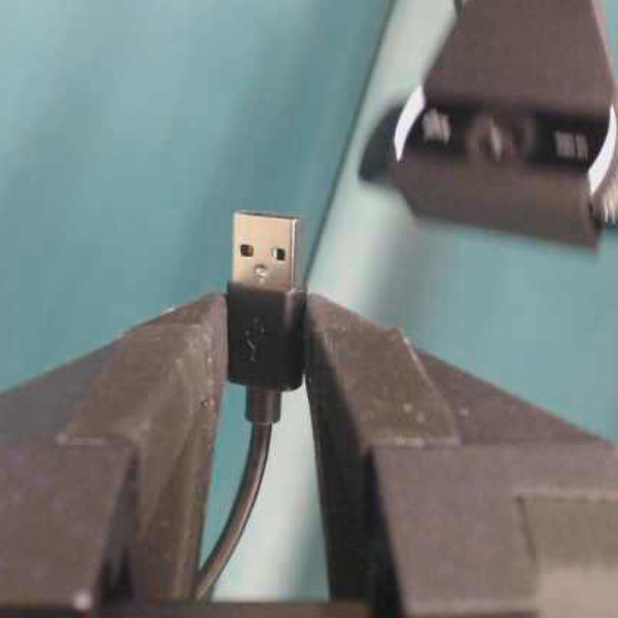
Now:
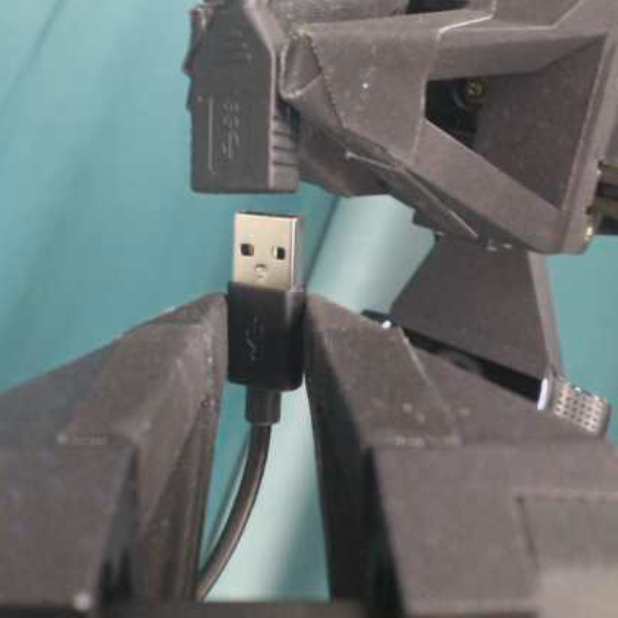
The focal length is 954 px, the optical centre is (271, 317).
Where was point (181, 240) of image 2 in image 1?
[157, 231]
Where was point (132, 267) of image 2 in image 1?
[107, 261]
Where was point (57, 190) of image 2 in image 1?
[20, 185]
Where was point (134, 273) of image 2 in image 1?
[109, 266]
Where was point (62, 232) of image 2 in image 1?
[28, 227]
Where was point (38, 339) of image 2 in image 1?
[12, 335]
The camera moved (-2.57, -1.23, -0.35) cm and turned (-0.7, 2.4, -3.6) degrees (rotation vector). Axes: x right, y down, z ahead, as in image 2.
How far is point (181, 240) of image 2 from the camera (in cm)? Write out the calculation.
Same point in image 1: (157, 231)
Lens distortion: small
With the camera's turn undone = (157, 231) rotated by (0.7, -2.4, 3.6) degrees = (122, 210)
Parallax in x = 122 - 181 = -59 px
Pixels from centre = 122 - 271 = -149 px
Depth = (focal length * move right - pixels from centre * move ahead) / parallax = (954 * (-2.57) - (-149) * (-0.35)) / (-59) = (-2451.78 - 52.15) / (-59) = -2503.93 / (-59) = 42.4 cm
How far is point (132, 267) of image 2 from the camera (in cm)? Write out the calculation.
Same point in image 1: (107, 261)
Lens distortion: small
With the camera's turn undone = (107, 261) rotated by (0.7, -2.4, 3.6) degrees = (70, 237)
Parallax in x = 70 - 132 = -62 px
Pixels from centre = 70 - 271 = -201 px
Depth = (focal length * move right - pixels from centre * move ahead) / parallax = (954 * (-2.57) - (-201) * (-0.35)) / (-62) = (-2451.78 - 70.35) / (-62) = -2522.13 / (-62) = 40.7 cm
